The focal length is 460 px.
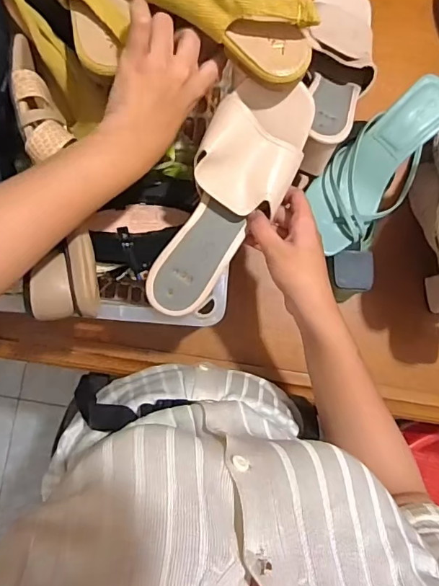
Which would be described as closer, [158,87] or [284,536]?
[284,536]

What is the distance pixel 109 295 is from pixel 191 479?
34.8cm

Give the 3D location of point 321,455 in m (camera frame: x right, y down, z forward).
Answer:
(0.065, 0.104, 0.292)

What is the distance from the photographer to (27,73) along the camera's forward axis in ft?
1.287

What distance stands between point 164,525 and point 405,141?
469 mm

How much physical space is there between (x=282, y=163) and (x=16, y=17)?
25.9 centimetres

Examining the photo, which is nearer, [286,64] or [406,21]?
[286,64]

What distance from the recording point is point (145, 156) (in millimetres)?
376

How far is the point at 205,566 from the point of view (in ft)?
0.718

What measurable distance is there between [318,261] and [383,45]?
426 mm

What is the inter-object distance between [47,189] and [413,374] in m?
0.476

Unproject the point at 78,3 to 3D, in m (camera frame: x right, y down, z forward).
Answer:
(-0.115, -0.236, 0.387)

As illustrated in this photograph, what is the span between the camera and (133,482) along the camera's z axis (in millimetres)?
253

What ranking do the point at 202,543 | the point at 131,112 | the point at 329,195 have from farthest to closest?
the point at 329,195, the point at 131,112, the point at 202,543

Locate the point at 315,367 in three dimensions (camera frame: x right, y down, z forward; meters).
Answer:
(0.089, 0.069, 0.424)

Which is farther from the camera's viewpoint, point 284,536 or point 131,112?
point 131,112

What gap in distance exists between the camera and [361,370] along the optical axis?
16.11 inches

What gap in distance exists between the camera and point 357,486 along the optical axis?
0.275 metres

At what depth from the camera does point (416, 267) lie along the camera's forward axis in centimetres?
59.8

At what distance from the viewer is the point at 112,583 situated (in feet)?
0.678

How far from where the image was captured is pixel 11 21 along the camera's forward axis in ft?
1.329

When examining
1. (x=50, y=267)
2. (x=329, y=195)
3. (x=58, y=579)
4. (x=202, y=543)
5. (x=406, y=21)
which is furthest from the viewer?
(x=406, y=21)

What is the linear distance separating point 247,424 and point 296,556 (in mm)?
135
